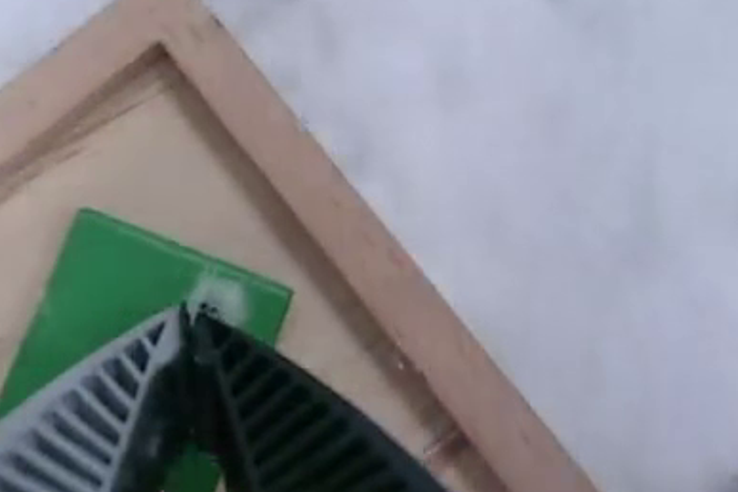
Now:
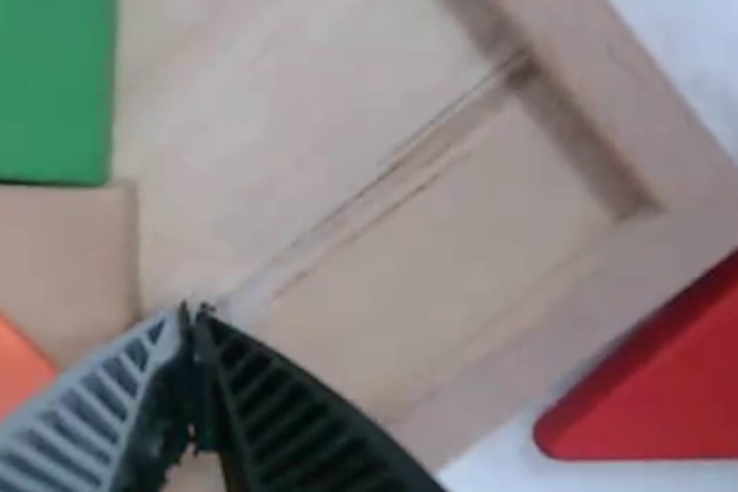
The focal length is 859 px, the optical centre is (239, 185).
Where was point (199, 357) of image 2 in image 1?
on the gripper
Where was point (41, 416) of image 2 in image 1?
on the gripper
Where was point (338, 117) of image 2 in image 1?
hidden
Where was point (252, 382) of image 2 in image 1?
on the gripper
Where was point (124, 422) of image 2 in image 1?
on the gripper
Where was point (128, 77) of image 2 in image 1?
hidden
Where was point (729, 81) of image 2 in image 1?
[630, 460]
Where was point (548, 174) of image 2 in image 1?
out of view
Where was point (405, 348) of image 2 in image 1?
out of view
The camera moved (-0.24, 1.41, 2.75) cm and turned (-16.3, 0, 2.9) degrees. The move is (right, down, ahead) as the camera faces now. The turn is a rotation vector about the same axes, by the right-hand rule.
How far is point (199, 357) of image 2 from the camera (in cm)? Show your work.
Same point in image 1: it moves with the camera, so can't triangulate
Depth by eye ≈ 11.4 cm
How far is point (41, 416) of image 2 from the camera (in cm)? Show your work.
Same point in image 1: it moves with the camera, so can't triangulate
Depth by eye ≈ 10.0 cm
